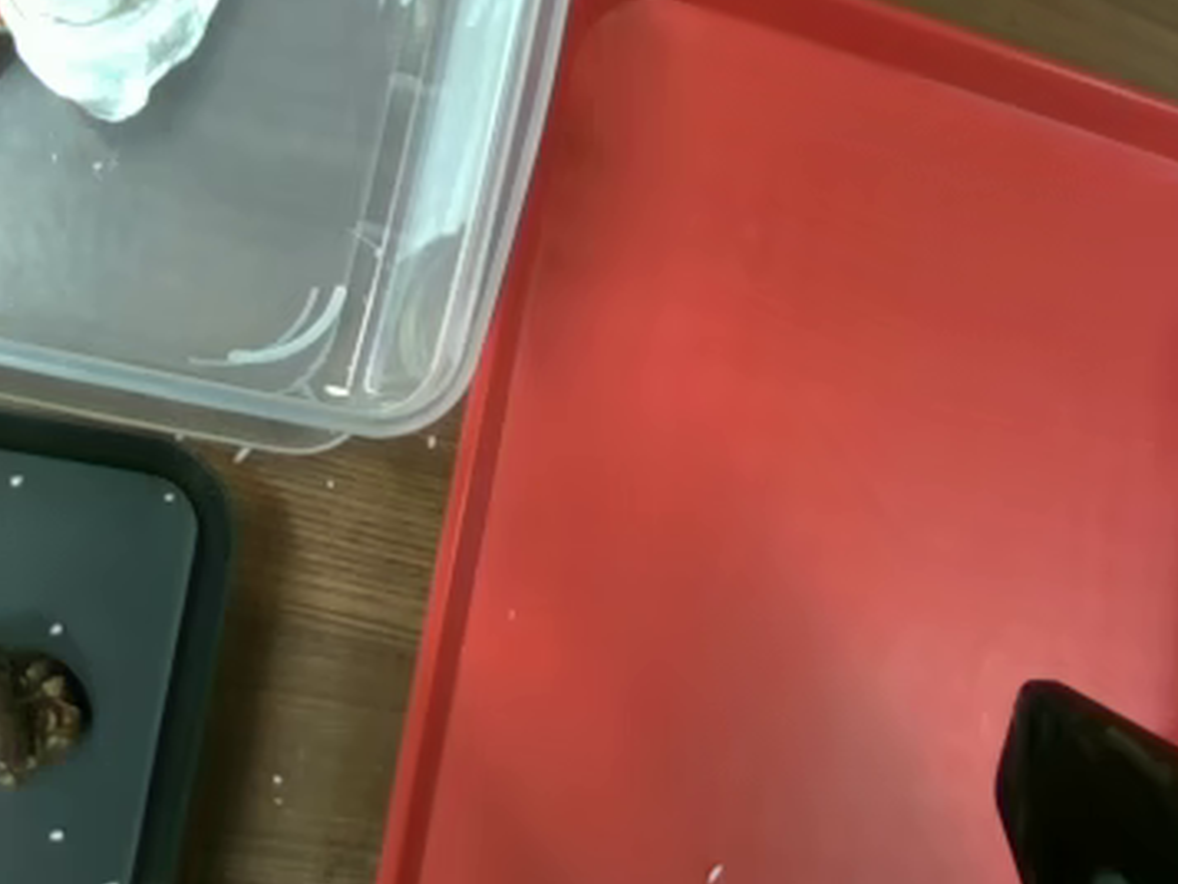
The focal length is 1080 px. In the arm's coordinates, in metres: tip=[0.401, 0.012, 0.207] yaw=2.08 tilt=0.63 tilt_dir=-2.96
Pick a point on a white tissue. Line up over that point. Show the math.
White tissue: at (110, 24)
Where the gripper would land: (305, 579)
Offset right in the picture: about -0.059 m
Offset up in the picture: about 0.144 m
Picture right, in the arm's axes = (cos(yaw), sin(yaw)) = (cos(2.08), sin(2.08)) = (-0.487, 0.873)
Picture up, in the arm's axes = (-sin(yaw), cos(yaw)) = (-0.873, -0.487)
Move = offset right * picture right + offset up * picture up = -0.059 * (-0.487, 0.873) + 0.144 * (-0.873, -0.487) = (-0.097, -0.122) m
New position = tip + move = (0.401, 0.012) + (-0.097, -0.122) = (0.304, -0.110) m
Length of the move = sqrt((-0.097)^2 + (-0.122)^2) = 0.156 m
Lined up before moving (within 0.02 m)? 0.156 >= 0.02, so no
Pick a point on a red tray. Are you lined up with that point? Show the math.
Red tray: at (879, 456)
Where the gripper would land: (305, 579)
Offset right in the picture: about 0.184 m
Offset up in the picture: about 0.039 m
Picture right, in the arm's axes = (cos(yaw), sin(yaw)) = (cos(2.08), sin(2.08)) = (-0.487, 0.873)
Picture up, in the arm's axes = (-sin(yaw), cos(yaw)) = (-0.873, -0.487)
Move = offset right * picture right + offset up * picture up = 0.184 * (-0.487, 0.873) + 0.039 * (-0.873, -0.487) = (-0.124, 0.142) m
New position = tip + move = (0.401, 0.012) + (-0.124, 0.142) = (0.277, 0.154) m
Length of the move = sqrt((-0.124)^2 + 0.142^2) = 0.189 m
Lined up (within 0.02 m)? 0.189 >= 0.02, so no
